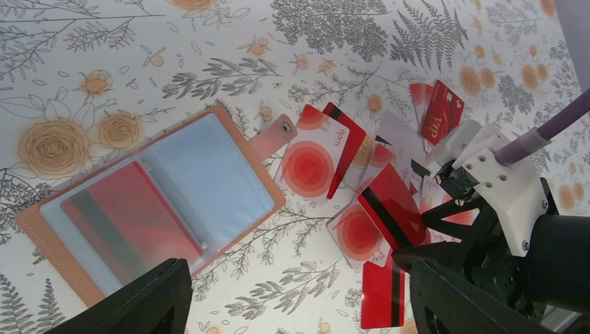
When the red card near (445, 107) is dragged toward the photo's centre, which side of it leads, left or right? -> Left
To centre the card holder near (170, 203) in a zoomed-in view, which direction should the image itself be dragged, left or right? -> Right
Which of the image's two halves, left or right, should you print if you want the red card near (445, 107) out of the print? -> Left
